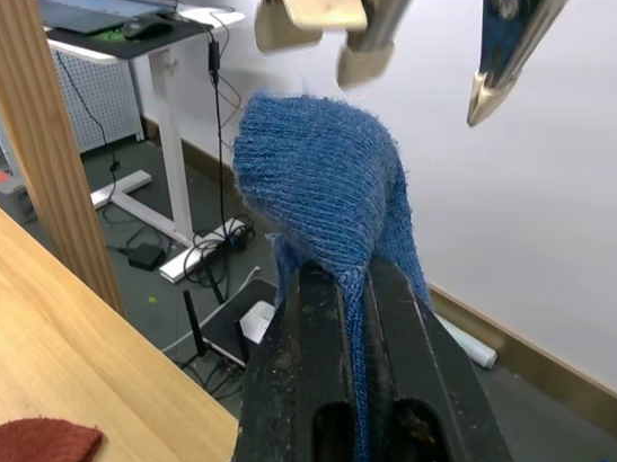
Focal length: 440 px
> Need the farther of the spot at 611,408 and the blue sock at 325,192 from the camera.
The spot at 611,408 is more distant.
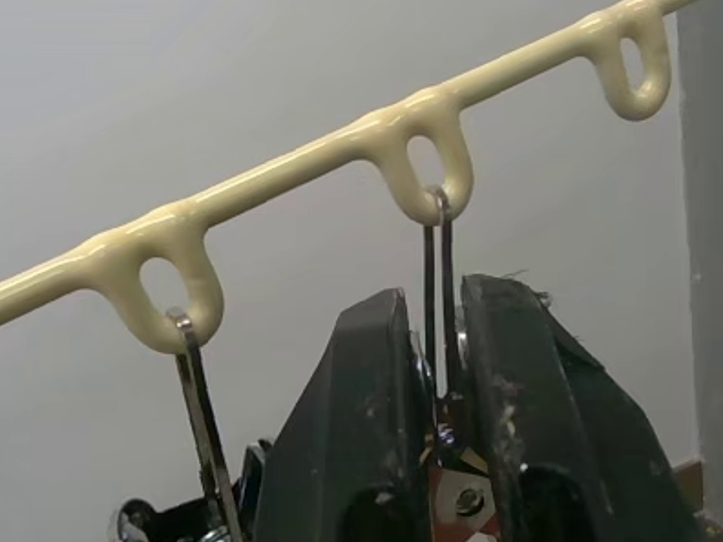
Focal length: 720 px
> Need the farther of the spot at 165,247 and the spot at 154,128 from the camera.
The spot at 154,128 is more distant.
